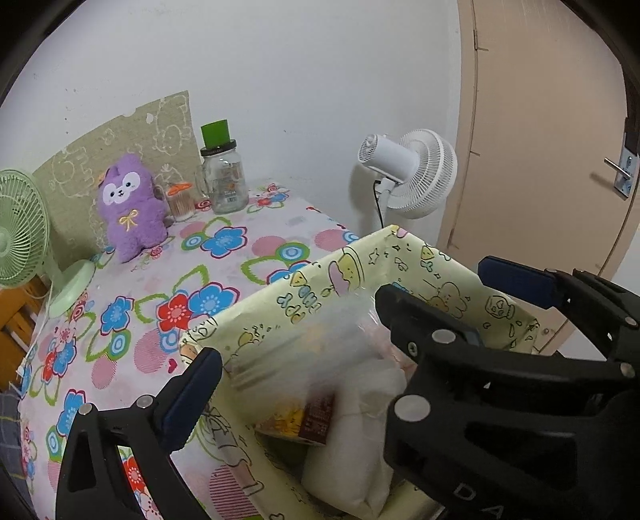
Of the pair point [416, 156] and point [295, 284], the one farther out is point [416, 156].
In terms of distance to the camera, between point [134, 377] and point [119, 234] the larger belongs to point [119, 234].
Measured from the camera, point [389, 190] is 65.8 centimetres away.
In this image, the depth of point [289, 122] is roughly 54.1 centimetres.
From point [134, 377] to point [289, 122] it is 63.1 centimetres.
